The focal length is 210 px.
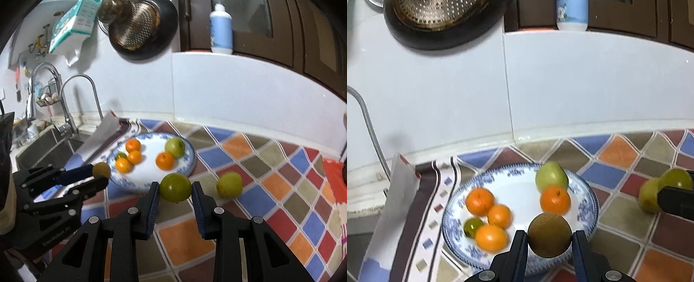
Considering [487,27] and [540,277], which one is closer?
[540,277]

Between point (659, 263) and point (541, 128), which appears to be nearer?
point (659, 263)

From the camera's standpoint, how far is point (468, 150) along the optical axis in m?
0.393

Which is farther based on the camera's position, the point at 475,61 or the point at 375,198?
the point at 375,198

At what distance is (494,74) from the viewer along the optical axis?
1.168 ft

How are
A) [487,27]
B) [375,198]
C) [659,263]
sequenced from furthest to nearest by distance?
[375,198] > [487,27] > [659,263]

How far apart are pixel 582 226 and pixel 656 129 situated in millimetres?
330

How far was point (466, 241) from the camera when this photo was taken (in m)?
0.233

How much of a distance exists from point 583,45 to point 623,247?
33.6 cm

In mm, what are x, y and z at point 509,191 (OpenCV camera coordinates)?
(-18, 79, 327)

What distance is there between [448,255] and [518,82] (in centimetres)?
29.5

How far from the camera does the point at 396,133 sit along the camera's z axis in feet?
1.212

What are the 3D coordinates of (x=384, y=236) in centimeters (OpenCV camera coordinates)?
(-20.9, 12.6, 24.1)

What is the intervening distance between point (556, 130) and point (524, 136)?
0.212ft

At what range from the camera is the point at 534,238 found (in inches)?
4.16

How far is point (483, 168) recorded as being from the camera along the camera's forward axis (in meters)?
0.382

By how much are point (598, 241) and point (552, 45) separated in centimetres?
32.0

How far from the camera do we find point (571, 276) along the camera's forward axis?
0.588 ft

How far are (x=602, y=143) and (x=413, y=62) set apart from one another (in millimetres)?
386

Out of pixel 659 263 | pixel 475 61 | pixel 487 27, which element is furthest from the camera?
pixel 475 61

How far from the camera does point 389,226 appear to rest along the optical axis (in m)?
0.255

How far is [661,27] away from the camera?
39.5 centimetres

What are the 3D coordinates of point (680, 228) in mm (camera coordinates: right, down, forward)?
(214, 110, 203)
